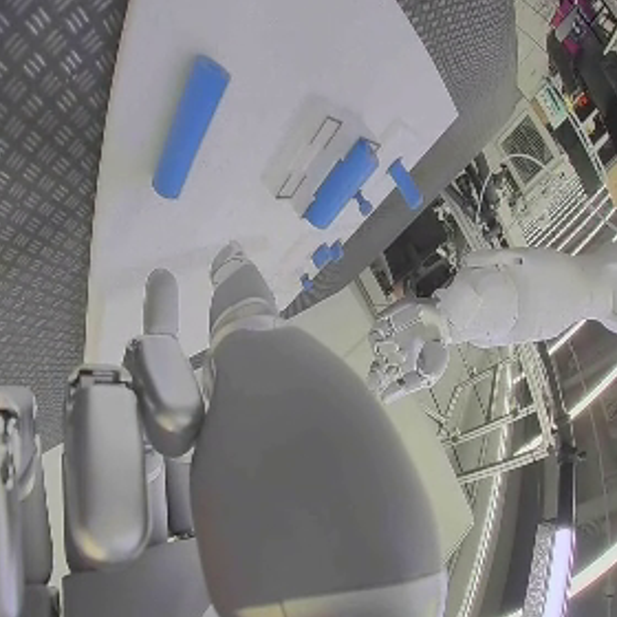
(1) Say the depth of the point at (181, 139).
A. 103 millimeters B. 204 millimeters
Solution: A. 103 millimeters
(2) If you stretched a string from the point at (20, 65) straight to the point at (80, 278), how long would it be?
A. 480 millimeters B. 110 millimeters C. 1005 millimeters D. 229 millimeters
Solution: B. 110 millimeters
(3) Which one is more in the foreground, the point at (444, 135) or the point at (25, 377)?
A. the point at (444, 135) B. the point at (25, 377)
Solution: B. the point at (25, 377)
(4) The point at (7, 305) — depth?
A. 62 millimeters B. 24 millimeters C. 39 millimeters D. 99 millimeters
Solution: D. 99 millimeters
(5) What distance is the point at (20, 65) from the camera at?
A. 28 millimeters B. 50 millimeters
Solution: B. 50 millimeters
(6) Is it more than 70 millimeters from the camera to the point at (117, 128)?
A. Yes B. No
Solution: A. Yes
